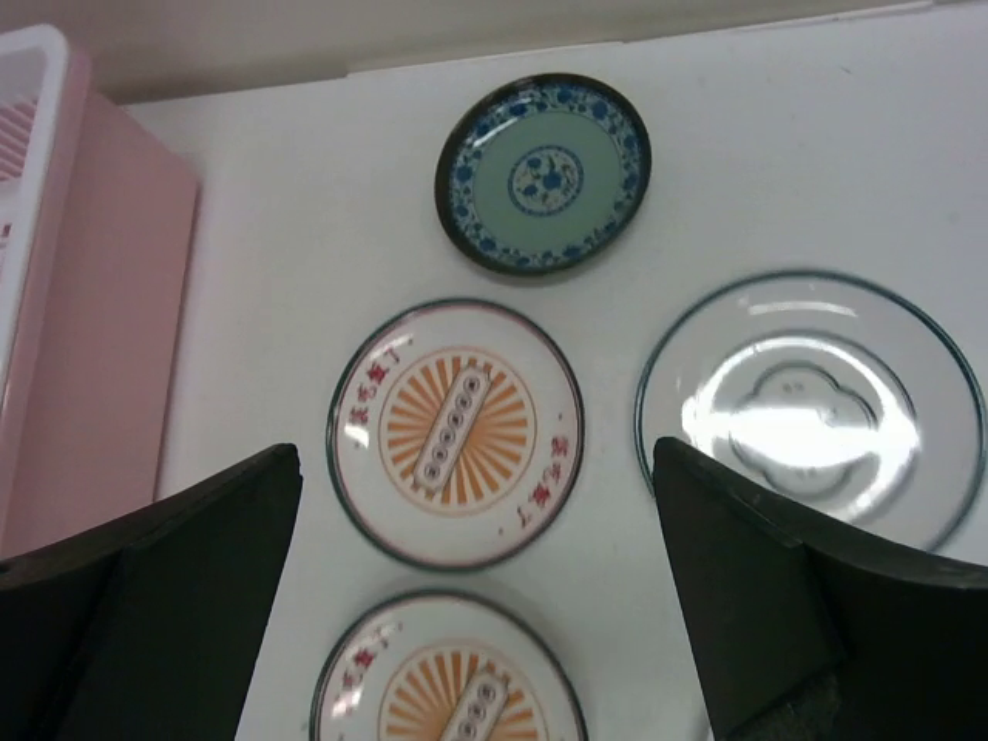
[request] Which way sideways should the pink dish rack located at (98, 201) move so that it sits halfway across the photo horizontally?
[reply] right
[request] Toward the pink dish rack located at (98, 201): must the plate located at (544, 170) shift left or right in the frame?
[reply] left
